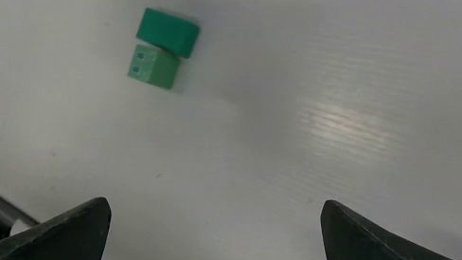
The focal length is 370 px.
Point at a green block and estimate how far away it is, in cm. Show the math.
Position in the image: (161, 29)
Edges: (162, 48), (174, 16)
Apparent span = √((174 - 162)² + (48 - 16)²) = 34 px
True span ≈ 3.0 cm
Depth = focal length × true span / apparent span = 370 × 3.0 / 34 = 32.6 cm
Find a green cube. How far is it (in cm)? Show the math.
Position in the image: (155, 65)
Edges: (132, 58), (175, 73)
Apparent span = √((175 - 132)² + (73 - 58)²) = 46 px
True span ≈ 4.0 cm
Depth = focal length × true span / apparent span = 370 × 4.0 / 46 = 32.2 cm
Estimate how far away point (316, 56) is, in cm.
27.4
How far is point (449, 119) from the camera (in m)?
0.227
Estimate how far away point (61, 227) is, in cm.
11.1
